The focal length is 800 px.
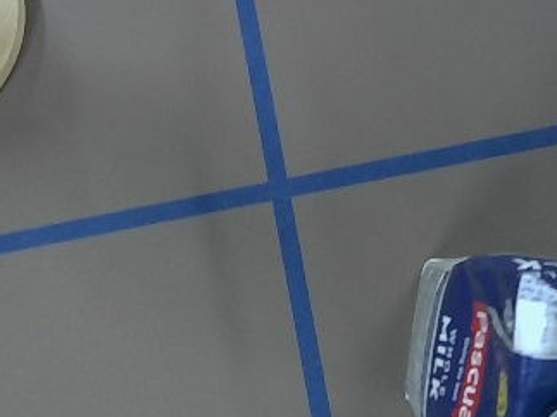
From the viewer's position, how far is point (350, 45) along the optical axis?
1.371 ft

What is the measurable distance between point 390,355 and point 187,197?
13.2cm

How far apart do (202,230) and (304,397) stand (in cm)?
10.0

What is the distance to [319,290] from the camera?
0.412m

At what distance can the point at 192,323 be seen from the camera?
417mm

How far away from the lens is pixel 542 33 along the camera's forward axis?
409mm

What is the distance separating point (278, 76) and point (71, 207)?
0.419 feet

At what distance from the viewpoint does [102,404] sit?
1.374ft

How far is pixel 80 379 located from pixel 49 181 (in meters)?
0.104

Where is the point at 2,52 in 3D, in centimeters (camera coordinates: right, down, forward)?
(-14.3, -8.1, 42.3)

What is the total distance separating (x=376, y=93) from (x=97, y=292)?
0.177m

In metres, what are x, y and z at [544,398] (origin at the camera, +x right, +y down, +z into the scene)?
(0.070, 0.050, 0.209)

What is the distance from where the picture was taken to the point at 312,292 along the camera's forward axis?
1.353ft

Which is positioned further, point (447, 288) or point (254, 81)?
point (254, 81)

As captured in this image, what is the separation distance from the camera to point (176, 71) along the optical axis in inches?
16.75

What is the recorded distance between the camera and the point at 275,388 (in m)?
0.412

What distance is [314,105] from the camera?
1.371 ft

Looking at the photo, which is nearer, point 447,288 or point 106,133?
point 447,288

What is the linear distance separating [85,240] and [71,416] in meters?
0.089

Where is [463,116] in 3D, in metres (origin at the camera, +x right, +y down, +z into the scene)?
(0.096, -0.048, 0.410)
